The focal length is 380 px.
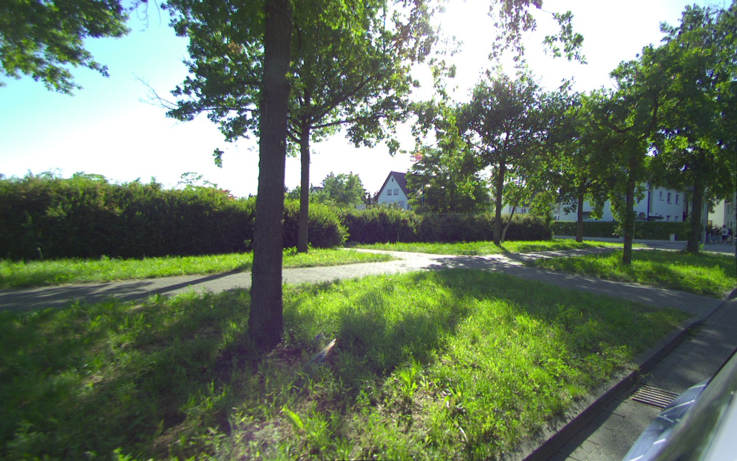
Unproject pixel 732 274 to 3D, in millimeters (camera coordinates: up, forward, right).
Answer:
(-1343, 10906, 10577)

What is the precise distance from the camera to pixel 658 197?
147 feet

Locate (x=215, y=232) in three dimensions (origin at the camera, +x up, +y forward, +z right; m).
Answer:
(-0.22, 13.62, -5.30)

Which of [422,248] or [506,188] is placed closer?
[422,248]

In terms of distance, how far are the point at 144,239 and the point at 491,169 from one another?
19.3 meters

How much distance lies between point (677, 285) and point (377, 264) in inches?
296

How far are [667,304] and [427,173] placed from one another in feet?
130

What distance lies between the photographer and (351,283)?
7.07 m

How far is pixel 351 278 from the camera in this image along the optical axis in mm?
7992

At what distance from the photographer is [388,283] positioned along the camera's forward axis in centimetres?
704

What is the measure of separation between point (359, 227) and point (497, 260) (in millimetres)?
12758

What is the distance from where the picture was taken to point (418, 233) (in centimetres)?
2718

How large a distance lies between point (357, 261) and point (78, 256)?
27.2 feet

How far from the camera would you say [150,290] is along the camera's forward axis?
21.4ft

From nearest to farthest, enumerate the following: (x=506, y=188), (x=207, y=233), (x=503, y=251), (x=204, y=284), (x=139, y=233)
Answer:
(x=204, y=284)
(x=139, y=233)
(x=207, y=233)
(x=503, y=251)
(x=506, y=188)

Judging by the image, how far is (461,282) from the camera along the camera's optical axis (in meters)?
7.64

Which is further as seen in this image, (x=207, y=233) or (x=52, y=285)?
(x=207, y=233)

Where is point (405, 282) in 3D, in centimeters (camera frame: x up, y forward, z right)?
(-108, 756, 84)

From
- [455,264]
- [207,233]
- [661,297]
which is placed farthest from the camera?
[207,233]

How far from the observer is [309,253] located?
1188cm

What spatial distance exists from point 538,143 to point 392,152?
929 cm

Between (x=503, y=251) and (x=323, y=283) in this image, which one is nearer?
(x=323, y=283)

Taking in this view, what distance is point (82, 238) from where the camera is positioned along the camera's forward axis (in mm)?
11331
